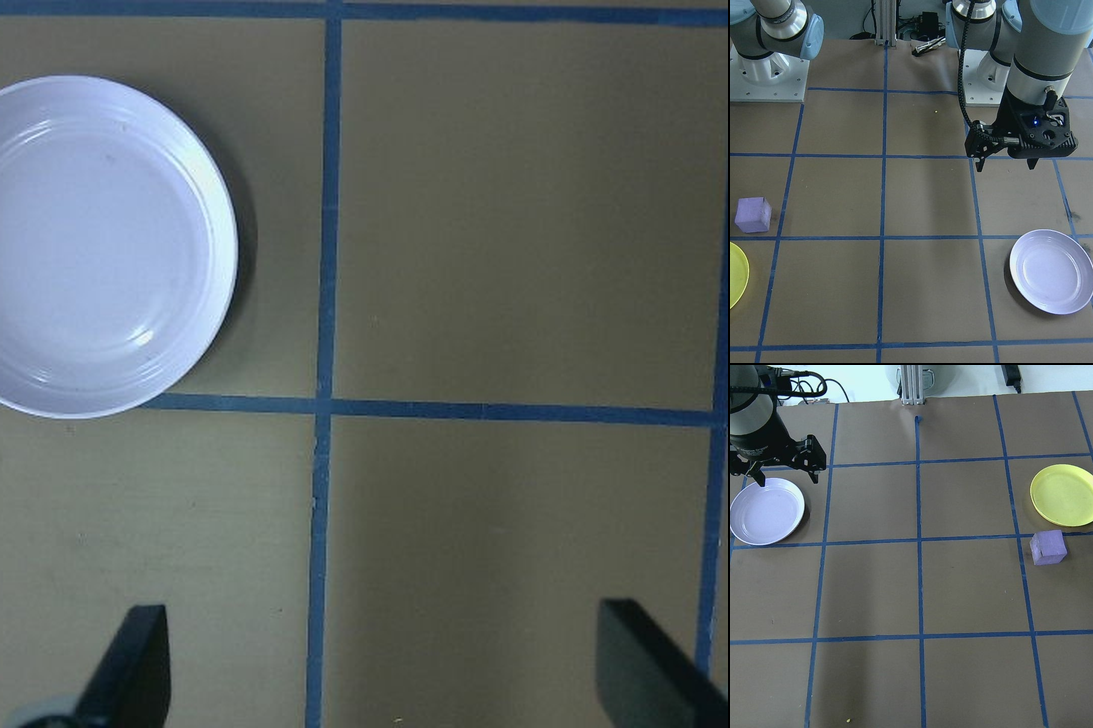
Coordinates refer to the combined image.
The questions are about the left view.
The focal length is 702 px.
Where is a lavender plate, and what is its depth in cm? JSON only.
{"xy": [71, 246], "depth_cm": 42.9}
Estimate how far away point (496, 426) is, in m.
0.43
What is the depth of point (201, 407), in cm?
43.4
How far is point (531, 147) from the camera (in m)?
0.42
